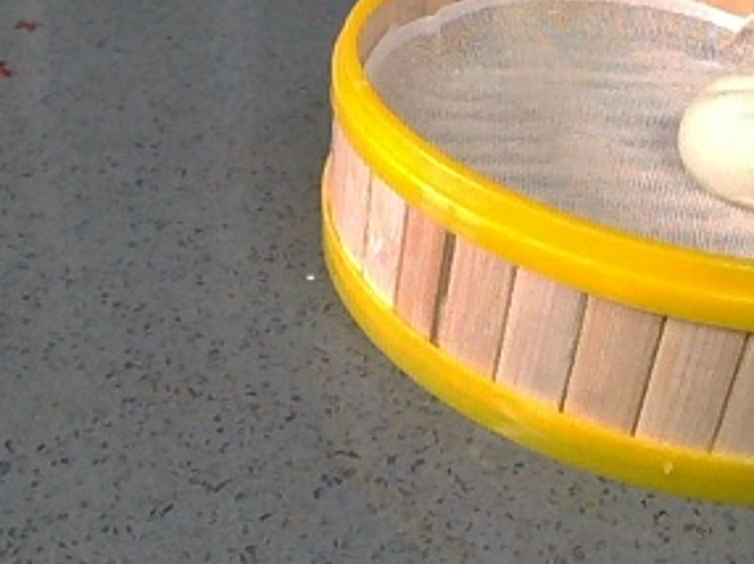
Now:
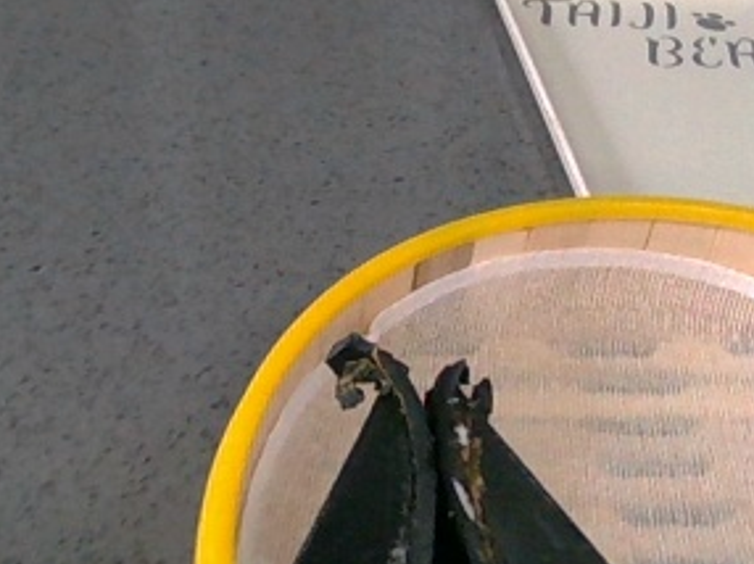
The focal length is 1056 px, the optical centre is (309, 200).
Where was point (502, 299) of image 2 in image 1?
[525, 18]
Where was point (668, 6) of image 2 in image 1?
out of view
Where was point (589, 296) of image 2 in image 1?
[581, 14]
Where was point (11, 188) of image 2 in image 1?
[142, 0]
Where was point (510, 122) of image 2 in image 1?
out of view
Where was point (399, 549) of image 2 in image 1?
on the gripper
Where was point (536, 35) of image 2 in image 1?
out of view
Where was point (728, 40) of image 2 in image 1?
out of view
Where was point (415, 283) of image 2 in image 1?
out of view
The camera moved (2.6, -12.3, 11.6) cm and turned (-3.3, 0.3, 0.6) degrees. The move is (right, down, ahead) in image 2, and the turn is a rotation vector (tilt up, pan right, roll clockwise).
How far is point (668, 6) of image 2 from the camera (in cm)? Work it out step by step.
Same point in image 1: out of view, so can't triangulate
Depth ≈ 56.8 cm
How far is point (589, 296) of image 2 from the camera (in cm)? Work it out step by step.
Same point in image 1: (581, 14)
Lens distortion: small
Without the rotation = (581, 14) rotated by (3.3, -0.3, -0.6) degrees = (576, -52)
Parallax in y = -52 - 296 = -348 px
Pixels from centre = -52 - 200 = -252 px
Depth = (focal length * move down - pixels from centre * move ahead) / parallax = (1056 * (-12.3) - (-252) * 11.6) / (-348) = (-12988.8 - (-2923.2)) / (-348) = -10065.6 / (-348) = 28.9 cm
